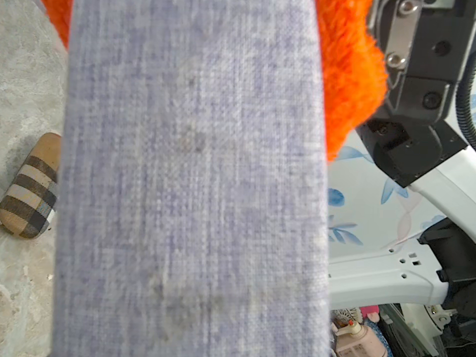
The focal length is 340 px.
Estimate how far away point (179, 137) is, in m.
0.065
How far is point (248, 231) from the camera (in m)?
0.066
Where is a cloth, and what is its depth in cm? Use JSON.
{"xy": [191, 355], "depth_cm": 6.4}
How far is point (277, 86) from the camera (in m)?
0.068
